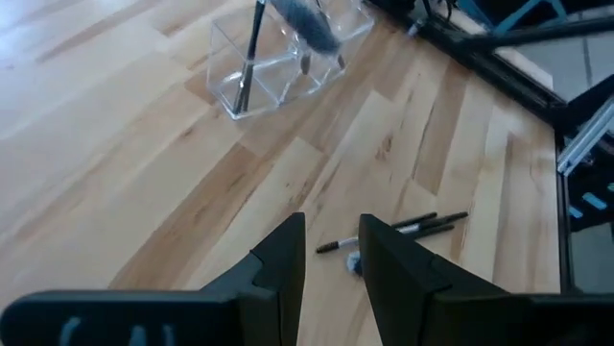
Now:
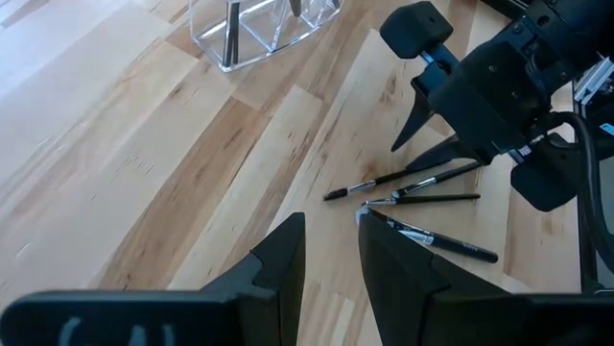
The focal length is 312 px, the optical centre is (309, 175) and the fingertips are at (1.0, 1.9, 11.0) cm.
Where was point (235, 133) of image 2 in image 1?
[237, 177]
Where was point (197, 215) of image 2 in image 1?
[193, 252]
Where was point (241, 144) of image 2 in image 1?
[242, 189]
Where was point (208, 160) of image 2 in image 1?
[209, 202]
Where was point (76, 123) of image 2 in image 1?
[90, 155]
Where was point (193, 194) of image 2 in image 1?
[192, 232]
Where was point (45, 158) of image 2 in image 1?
[54, 187]
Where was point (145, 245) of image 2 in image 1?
[140, 276]
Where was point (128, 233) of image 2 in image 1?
[127, 262]
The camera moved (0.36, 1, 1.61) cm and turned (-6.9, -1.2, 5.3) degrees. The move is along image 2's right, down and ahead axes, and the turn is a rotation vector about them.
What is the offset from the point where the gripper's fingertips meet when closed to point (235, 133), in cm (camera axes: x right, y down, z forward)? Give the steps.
In image 1: (237, 177)
Lens distortion: small
Corrected for the turn = (237, 177) rotated by (6.9, 1.2, -5.3) degrees = (242, 146)
Parallax in y = 146 - 133 = 13 px
Pixels from centre = 146 - 175 = -29 px
Depth = (focal length × move down - pixels from centre × move ahead) / parallax = (312 × 1 - (-29) × 1.61) / 13 = (312 - (-46.69)) / 13 = 358.69 / 13 = 27.6 cm
Right of the camera = (x - centre x) × depth / focal length = (235 - 309) × 27.6 / 312 = -6.5 cm
Down from the camera = (y - centre y) × depth / focal length = (133 - 175) × 27.6 / 312 = -3.7 cm
From the fingertips = (right, down, depth) - fingertips = (-6.5, -3.7, 27.6) - (1.0, 1.9, 11.0) = (-7.5, -5.6, 16.6) cm
Between the fingers? no
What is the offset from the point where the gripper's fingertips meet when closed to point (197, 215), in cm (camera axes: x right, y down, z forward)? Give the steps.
In image 1: (193, 252)
Lens distortion: small
Corrected for the turn = (193, 252) rotated by (6.9, 1.2, -5.3) degrees = (209, 222)
Parallax in x = 209 - 197 = 12 px
Pixels from centre = 209 - 309 = -100 px
Depth = (focal length × move right - pixels from centre × move ahead) / parallax = (312 × 0.36 - (-100) × 1.61) / 12 = (112.32 - (-161)) / 12 = 273.32 / 12 = 22.8 cm
Right of the camera = (x - centre x) × depth / focal length = (197 - 309) × 22.8 / 312 = -8.2 cm
Down from the camera = (y - centre y) × depth / focal length = (215 - 175) × 22.8 / 312 = 2.9 cm
From the fingertips = (right, down, depth) - fingertips = (-8.2, 2.9, 22.8) - (1.0, 1.9, 11.0) = (-9.2, 1.0, 11.8) cm
Between the fingers? no
